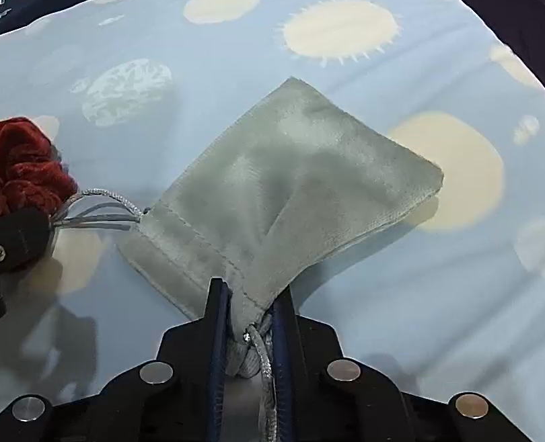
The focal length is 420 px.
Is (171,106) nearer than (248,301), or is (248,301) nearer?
(248,301)

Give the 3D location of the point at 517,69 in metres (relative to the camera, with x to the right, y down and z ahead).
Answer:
(0.122, -0.072, 0.170)

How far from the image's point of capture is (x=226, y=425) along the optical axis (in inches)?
4.24

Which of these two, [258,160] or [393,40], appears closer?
[258,160]

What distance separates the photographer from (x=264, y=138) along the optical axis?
0.497 ft

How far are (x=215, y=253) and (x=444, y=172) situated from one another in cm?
8.6

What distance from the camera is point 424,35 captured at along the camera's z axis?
0.190m

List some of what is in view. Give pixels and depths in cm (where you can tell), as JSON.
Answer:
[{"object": "grey drawstring pouch", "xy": [282, 181], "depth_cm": 14.0}, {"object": "silver cord", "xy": [267, 438]}]

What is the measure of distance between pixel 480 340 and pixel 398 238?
0.043 meters

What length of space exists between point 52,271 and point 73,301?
1.8cm

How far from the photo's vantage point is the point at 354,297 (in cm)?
12.4

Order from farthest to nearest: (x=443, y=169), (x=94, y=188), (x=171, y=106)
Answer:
(x=171, y=106)
(x=94, y=188)
(x=443, y=169)

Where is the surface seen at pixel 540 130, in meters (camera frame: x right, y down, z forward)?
(0.113, -0.035, 0.146)

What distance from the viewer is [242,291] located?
0.121 meters

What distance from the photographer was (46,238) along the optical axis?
0.146 meters

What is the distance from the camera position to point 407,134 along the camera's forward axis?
155 mm

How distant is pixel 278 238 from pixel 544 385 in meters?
0.096

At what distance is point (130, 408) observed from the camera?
0.218 feet
